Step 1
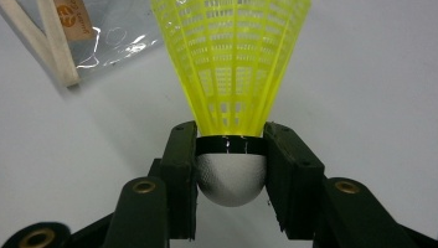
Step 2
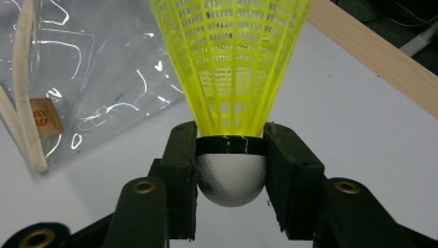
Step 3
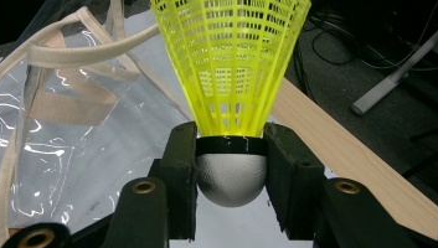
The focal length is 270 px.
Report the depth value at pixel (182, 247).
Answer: Roughly 10.6 inches from the viewpoint.
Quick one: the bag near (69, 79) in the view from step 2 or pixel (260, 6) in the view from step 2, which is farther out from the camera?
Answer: The bag near (69, 79) in the view from step 2 is further away.
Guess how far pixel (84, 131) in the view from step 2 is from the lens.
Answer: Depth: 9.2 inches.
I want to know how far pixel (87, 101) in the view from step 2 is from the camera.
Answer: It's 9.8 inches away.
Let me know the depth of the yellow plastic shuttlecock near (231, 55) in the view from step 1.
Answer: Looks like 3.0 inches.
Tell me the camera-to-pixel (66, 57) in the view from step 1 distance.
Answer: Close to 6.3 inches.
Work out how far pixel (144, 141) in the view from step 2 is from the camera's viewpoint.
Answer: It's 9.3 inches away.
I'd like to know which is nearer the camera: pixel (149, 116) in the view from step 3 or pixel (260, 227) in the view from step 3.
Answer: It looks like pixel (260, 227) in the view from step 3 is nearer.
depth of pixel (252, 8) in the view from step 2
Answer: Roughly 2.9 inches from the viewpoint.
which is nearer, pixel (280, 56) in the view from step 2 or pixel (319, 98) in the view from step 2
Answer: It's pixel (280, 56) in the view from step 2.
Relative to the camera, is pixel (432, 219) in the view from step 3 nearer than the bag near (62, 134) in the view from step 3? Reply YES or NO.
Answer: NO
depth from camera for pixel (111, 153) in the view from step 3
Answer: Depth: 12.3 inches.
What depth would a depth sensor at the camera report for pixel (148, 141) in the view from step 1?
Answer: Around 6.1 inches.
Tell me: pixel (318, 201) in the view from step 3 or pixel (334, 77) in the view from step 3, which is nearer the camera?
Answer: That would be pixel (318, 201) in the view from step 3.
